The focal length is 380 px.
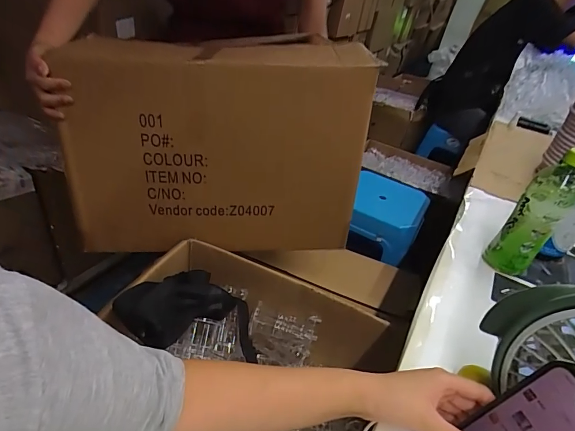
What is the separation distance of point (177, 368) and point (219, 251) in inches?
16.44

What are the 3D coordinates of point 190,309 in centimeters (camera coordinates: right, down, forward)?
(-17.3, 16.5, 63.8)

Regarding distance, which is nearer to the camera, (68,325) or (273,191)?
(68,325)

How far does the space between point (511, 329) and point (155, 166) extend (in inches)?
24.70

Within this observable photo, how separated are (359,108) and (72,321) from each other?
635mm

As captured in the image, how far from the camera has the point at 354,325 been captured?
705 mm

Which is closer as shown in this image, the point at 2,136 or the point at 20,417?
the point at 20,417

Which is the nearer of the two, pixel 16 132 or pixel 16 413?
pixel 16 413

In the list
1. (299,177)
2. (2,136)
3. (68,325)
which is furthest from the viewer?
(2,136)

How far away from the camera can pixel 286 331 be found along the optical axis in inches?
28.93

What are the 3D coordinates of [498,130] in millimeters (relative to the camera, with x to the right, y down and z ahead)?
(610, -246, 1198)

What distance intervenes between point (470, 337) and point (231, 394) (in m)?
0.380

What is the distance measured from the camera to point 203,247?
76.0 cm

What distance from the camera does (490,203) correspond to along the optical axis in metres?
0.844

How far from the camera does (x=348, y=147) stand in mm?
867

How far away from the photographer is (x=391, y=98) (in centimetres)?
219.6

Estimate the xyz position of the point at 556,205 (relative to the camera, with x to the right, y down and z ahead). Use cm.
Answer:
(37.1, -1.1, 57.2)

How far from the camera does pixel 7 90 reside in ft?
5.317

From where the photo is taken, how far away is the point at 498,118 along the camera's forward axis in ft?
4.189

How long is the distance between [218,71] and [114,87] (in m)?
0.209

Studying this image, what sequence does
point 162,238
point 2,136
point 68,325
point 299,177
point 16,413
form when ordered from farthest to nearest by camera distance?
point 2,136 → point 299,177 → point 162,238 → point 68,325 → point 16,413

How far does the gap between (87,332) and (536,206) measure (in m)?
0.604

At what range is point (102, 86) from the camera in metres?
0.697
